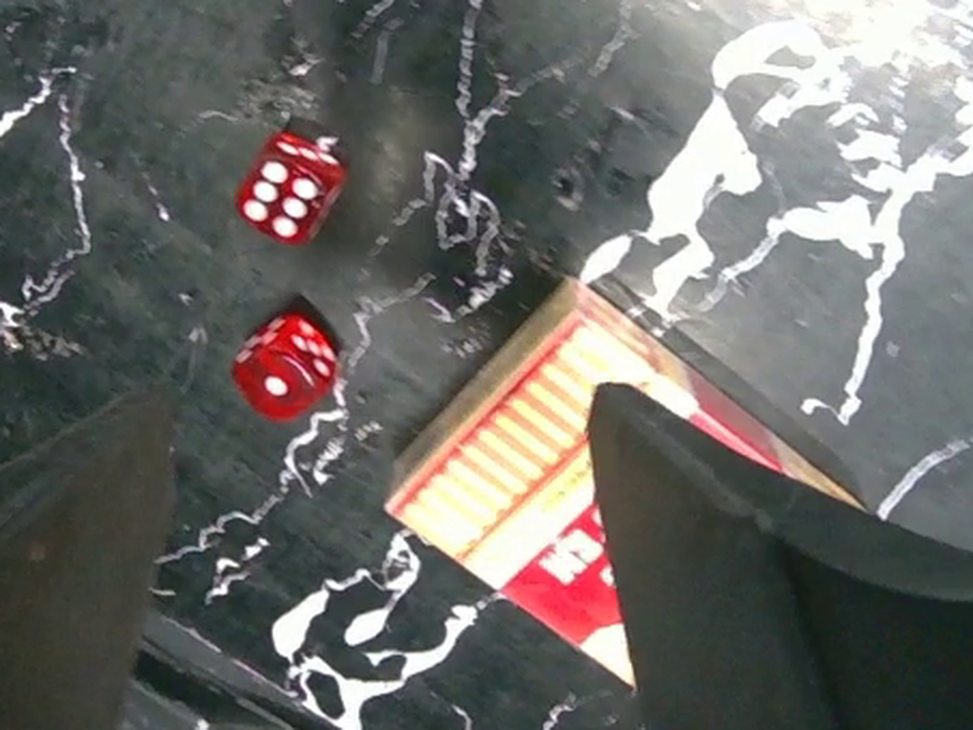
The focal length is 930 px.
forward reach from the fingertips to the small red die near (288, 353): 0.039 m
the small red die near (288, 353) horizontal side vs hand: left
